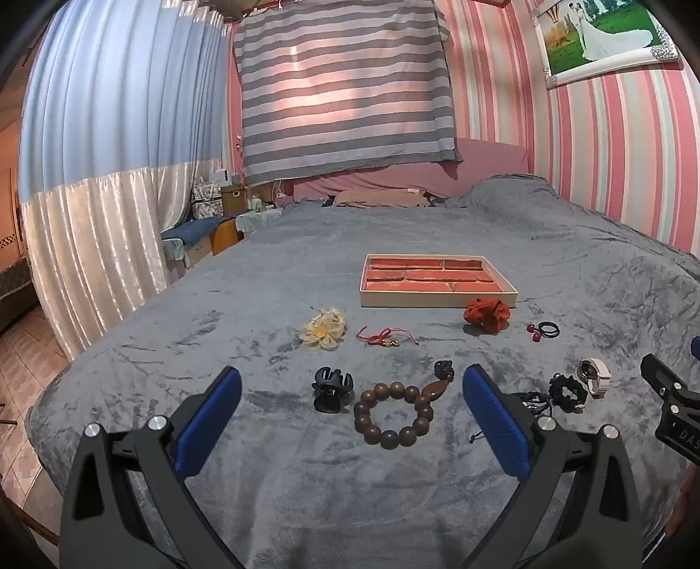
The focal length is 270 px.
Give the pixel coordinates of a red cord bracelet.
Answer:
(384, 338)

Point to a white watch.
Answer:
(593, 375)

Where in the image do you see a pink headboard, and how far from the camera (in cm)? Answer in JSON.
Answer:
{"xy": [393, 184], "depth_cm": 198.9}

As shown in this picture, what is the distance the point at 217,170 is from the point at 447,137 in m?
2.035

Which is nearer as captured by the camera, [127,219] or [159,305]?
[159,305]

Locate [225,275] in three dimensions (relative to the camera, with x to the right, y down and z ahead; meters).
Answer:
(-0.365, -0.035, 0.726)

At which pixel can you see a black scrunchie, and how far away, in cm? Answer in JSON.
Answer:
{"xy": [568, 391], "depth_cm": 27.3}

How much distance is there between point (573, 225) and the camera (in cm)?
74.5

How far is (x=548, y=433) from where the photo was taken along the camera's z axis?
55 millimetres

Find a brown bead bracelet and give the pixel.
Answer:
[392, 414]

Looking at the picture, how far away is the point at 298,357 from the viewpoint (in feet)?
1.301

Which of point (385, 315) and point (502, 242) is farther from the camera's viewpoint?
point (502, 242)

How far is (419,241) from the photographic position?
0.964 m

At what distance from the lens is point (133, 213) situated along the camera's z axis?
45.95 inches

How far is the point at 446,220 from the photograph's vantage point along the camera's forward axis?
130.0cm

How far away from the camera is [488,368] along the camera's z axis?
1.114 ft

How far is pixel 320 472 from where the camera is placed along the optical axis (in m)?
0.221

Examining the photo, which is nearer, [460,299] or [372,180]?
[460,299]

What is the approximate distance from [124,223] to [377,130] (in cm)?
186.2

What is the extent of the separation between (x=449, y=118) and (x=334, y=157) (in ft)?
3.128

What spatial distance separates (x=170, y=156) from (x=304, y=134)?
1.083 m

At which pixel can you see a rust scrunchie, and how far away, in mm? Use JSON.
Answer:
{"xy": [486, 314], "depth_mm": 402}

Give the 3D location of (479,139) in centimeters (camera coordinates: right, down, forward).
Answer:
(110.0, -125.7, 186.5)
